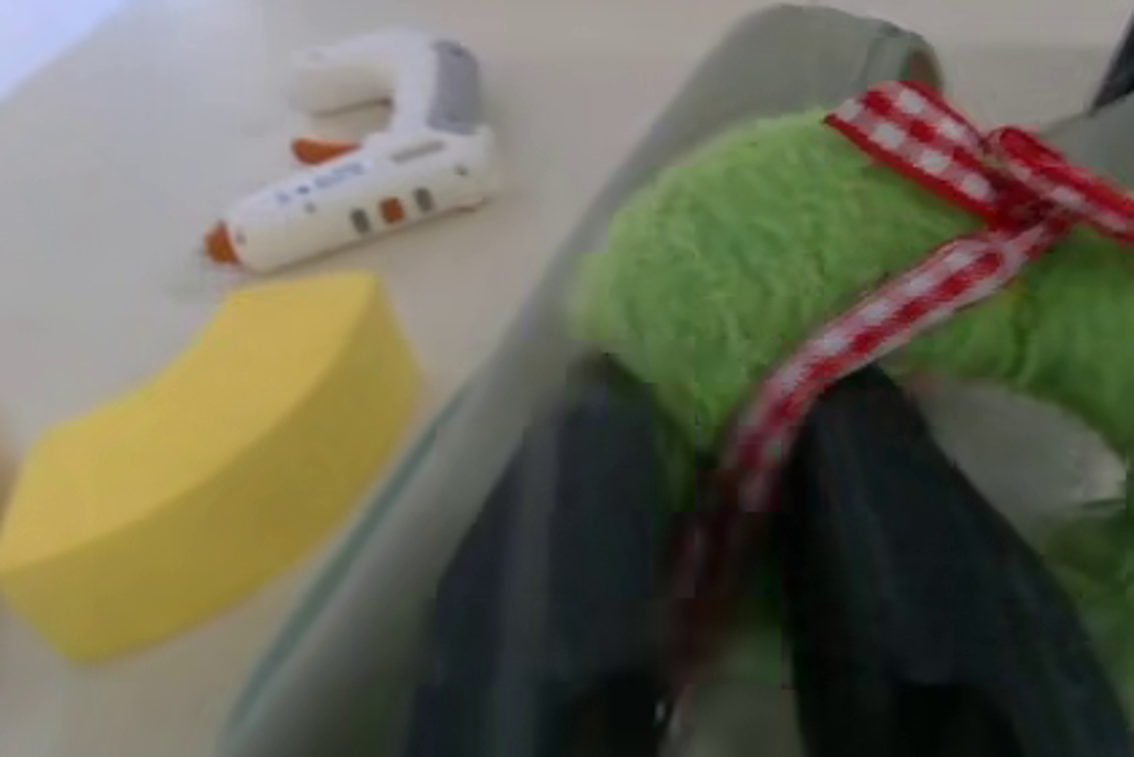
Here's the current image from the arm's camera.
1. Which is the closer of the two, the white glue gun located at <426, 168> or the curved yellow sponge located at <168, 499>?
the curved yellow sponge
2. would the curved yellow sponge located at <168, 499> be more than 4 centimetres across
yes
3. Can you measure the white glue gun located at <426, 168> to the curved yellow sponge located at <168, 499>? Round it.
0.17 metres
